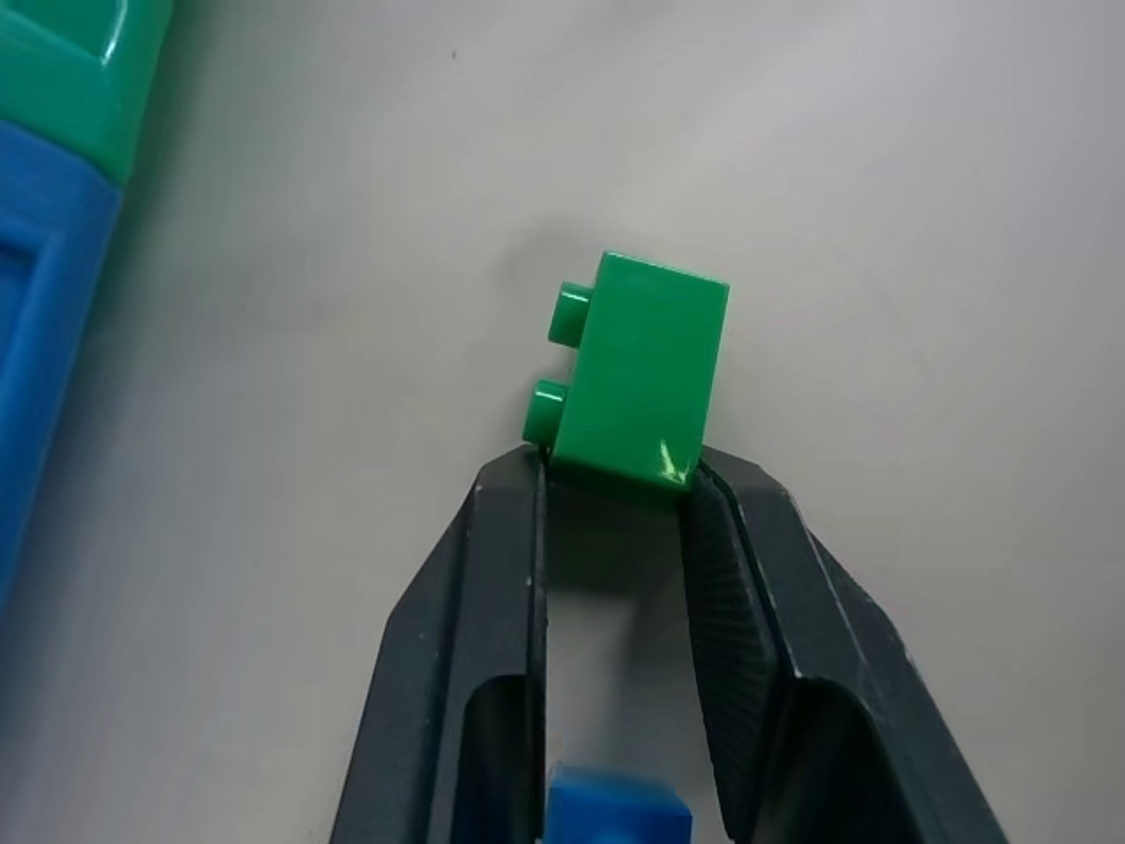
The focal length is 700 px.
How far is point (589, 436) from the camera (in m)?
0.088
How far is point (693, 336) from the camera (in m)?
0.092
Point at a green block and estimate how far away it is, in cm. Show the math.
Position in the image: (637, 377)
Endpoints: (602, 476), (657, 265)
Size in the image = sqrt((657 - 602)**2 + (476 - 265)**2) = 218 px
True size ~ 3.0 cm
Depth = focal length * true size / size in the image = 700 * 3.0 / 218 = 9.6 cm
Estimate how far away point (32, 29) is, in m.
0.091
